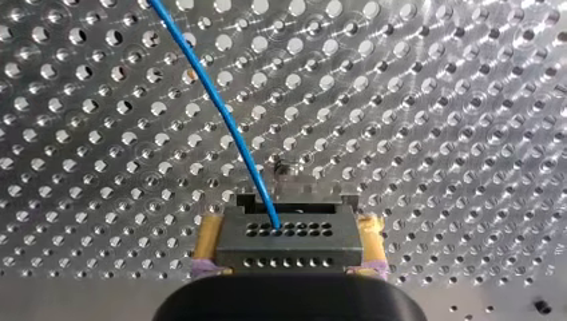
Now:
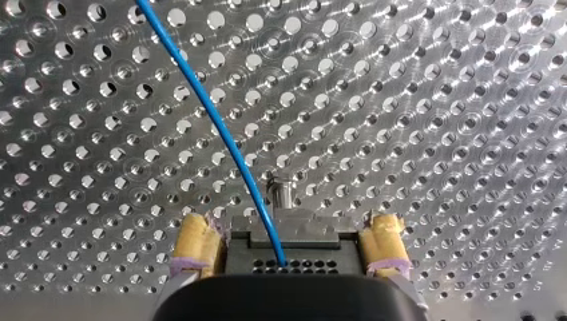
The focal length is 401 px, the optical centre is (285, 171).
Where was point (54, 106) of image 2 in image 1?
[68, 91]
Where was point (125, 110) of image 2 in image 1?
[135, 94]
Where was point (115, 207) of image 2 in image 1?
[127, 192]
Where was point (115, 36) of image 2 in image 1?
[126, 22]
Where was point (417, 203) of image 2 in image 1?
[424, 185]
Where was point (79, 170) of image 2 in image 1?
[92, 155]
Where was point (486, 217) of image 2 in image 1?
[494, 198]
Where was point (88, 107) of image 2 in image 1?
[101, 92]
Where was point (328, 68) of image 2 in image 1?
[333, 50]
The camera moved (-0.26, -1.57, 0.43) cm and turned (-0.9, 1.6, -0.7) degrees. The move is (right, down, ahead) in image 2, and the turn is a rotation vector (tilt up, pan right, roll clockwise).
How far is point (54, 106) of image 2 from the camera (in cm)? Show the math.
Same point in image 1: (68, 91)
Lens distortion: small
Corrected for the turn = (68, 91) rotated by (0.9, -1.6, 0.7) degrees = (54, 80)
Disparity in y = 80 - 106 = -26 px
Pixels from centre = 80 - 171 = -91 px
Depth = (focal length · move down - pixels from centre · move ahead) / disparity = (401 · (-1.57) - (-91) · 0.43) / (-26) = (-629.57 - (-39.13)) / (-26) = -590.44 / (-26) = 22.7 cm
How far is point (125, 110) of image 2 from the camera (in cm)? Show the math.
Same point in image 1: (135, 94)
Lens distortion: small
Corrected for the turn = (135, 94) rotated by (0.9, -1.6, 0.7) degrees = (123, 85)
Disparity in y = 85 - 110 = -25 px
Pixels from centre = 85 - 171 = -86 px
Depth = (focal length · move down - pixels from centre · move ahead) / disparity = (401 · (-1.57) - (-86) · 0.43) / (-25) = (-629.57 - (-36.98)) / (-25) = -592.59 / (-25) = 23.7 cm
